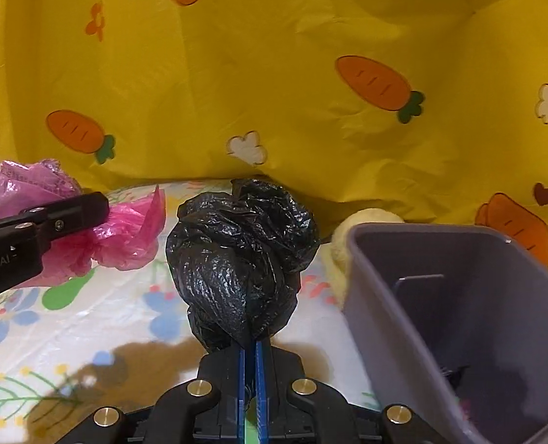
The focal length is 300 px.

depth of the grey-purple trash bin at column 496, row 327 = 11.0 in.
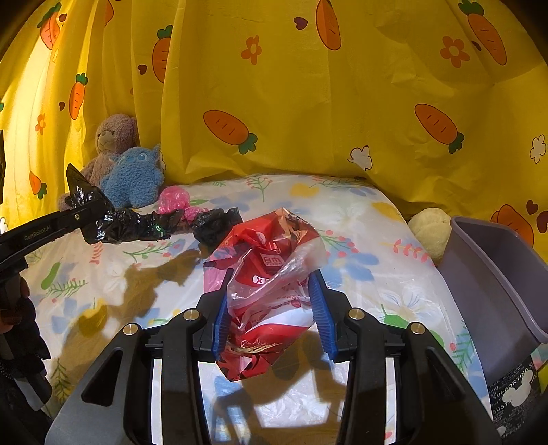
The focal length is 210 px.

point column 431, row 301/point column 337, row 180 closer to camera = Point column 431, row 301.
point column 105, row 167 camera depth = 20.1 in.
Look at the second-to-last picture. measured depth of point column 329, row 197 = 21.1 in.
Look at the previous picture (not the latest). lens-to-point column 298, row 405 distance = 2.8 in.
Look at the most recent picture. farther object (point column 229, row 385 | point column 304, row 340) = Point column 304, row 340.
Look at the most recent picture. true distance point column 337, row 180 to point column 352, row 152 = 3.3 in.
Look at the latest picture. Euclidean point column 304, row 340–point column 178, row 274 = 7.5 in.
